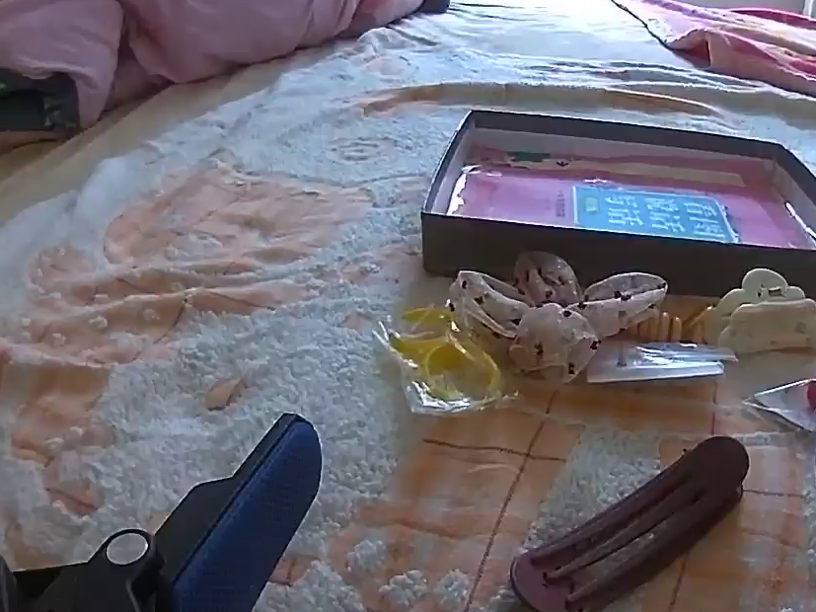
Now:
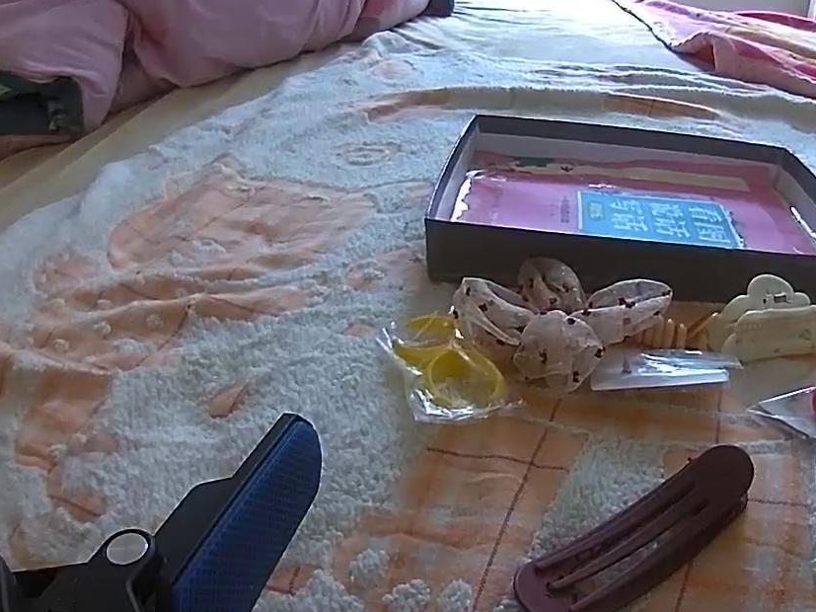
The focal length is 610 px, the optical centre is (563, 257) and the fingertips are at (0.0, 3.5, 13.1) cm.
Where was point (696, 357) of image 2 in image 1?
[691, 350]
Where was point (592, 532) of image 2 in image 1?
[589, 522]
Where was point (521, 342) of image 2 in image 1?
[517, 334]
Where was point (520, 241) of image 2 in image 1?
[516, 235]
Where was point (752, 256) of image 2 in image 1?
[747, 250]
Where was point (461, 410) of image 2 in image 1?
[458, 402]
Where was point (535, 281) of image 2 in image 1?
[531, 275]
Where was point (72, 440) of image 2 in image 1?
[69, 433]
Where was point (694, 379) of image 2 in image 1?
[689, 372]
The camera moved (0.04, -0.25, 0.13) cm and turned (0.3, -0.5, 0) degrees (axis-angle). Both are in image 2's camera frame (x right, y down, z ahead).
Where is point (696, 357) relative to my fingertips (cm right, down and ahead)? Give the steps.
Match in image 1: (691, 350)
Lens distortion: small
Without the rotation = (691, 350) rotated by (-0.3, 0.5, 0) degrees = (697, 353)
Shift in y = 353 - 357 = -4 px, too small to triangulate
Depth ≈ 29.2 cm
Right of the camera ≈ 6.5 cm
Down from the camera ≈ 5.0 cm
From the fingertips = (right, down, depth) - fingertips = (6.5, 5.0, 29.2) - (0.0, 3.5, 13.1) = (6.5, 1.5, 16.1) cm
Between the fingers? no
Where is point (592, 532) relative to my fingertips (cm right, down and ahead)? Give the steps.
Match in image 1: (589, 522)
Lens distortion: too large to triangulate
Depth ≈ 21.3 cm
Right of the camera ≈ 1.1 cm
Down from the camera ≈ 10.4 cm
From the fingertips = (right, down, depth) - fingertips = (1.1, 10.4, 21.3) - (0.0, 3.5, 13.1) = (1.1, 6.9, 8.2) cm
Between the fingers? no
